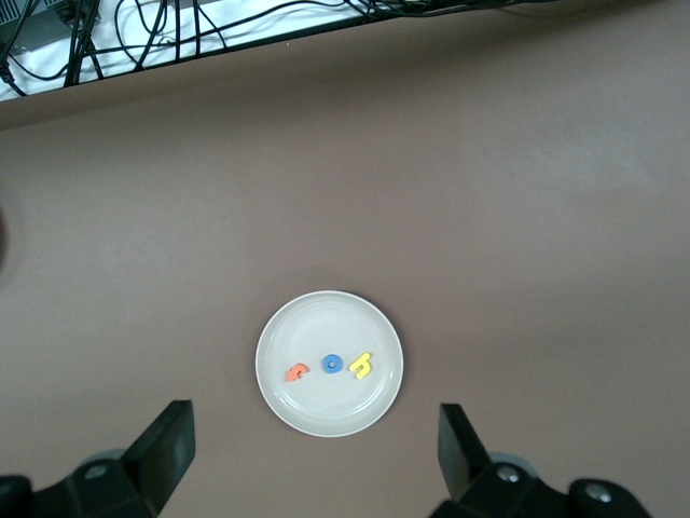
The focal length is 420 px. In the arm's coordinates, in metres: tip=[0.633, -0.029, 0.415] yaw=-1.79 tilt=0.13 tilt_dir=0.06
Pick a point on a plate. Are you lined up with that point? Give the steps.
Plate: at (329, 351)
Where the gripper would land: (348, 307)
Error right in the image ≈ -0.029 m
Error up in the image ≈ -0.060 m
Image right, in the arm's axes = (cos(yaw), sin(yaw)) = (cos(-1.79), sin(-1.79)) = (-0.217, -0.976)
Image up, in the arm's axes = (-sin(yaw), cos(yaw)) = (0.976, -0.217)
Move = error right · image right + error up · image up = -0.029 · (-0.217, -0.976) + (-0.060) · (0.976, -0.217) = (-0.052, 0.041) m
Goal = tip + move = (0.633, -0.029) + (-0.052, 0.041) = (0.581, 0.012) m
Length of the move = √((-0.052)² + 0.041²) = 0.066 m
Lined up (within 0.02 m)? 0.066 ≥ 0.02, so no
